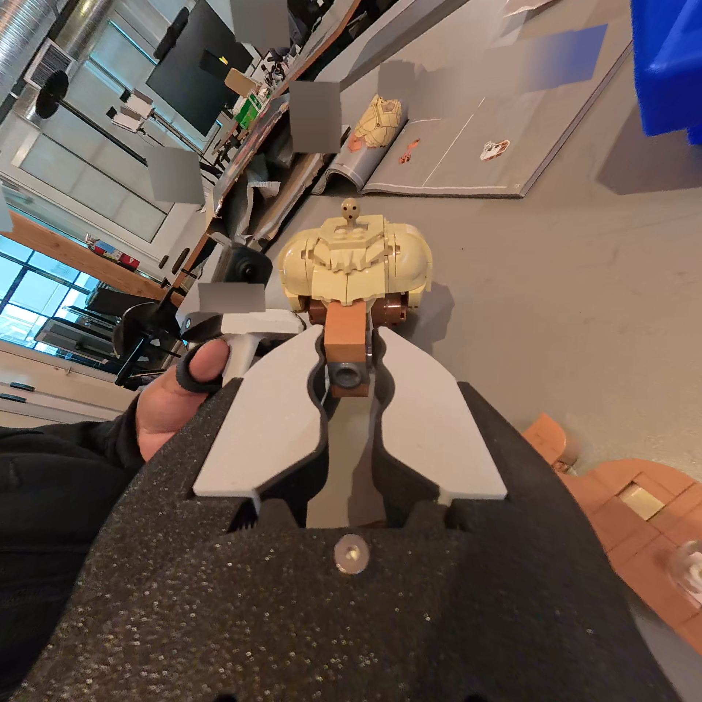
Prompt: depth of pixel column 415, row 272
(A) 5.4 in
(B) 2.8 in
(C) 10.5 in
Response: A

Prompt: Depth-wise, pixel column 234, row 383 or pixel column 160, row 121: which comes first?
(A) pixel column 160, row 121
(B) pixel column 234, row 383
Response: B

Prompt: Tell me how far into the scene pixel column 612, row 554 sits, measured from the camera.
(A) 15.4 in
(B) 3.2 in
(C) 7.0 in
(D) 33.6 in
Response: B

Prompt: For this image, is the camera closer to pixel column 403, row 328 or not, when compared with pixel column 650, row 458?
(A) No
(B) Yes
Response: A

